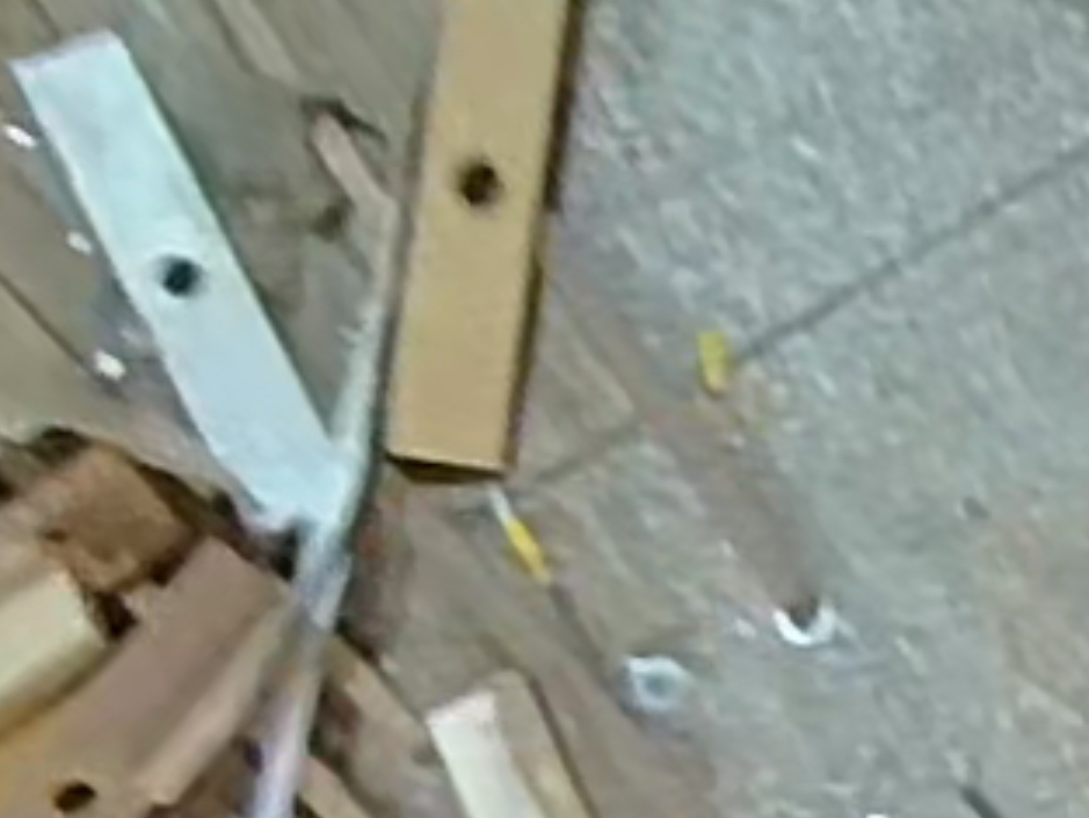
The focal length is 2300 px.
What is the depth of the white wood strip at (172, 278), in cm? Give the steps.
Opposite edges: (60, 46), (310, 525)
Actual span ~ 29.6 cm
Apparent span = sqrt((310 - 60)**2 + (525 - 46)**2) = 540 px
Distance from the camera = focal length * actual span / apparent span = 2300 * 29.6 / 540 = 126.1 cm
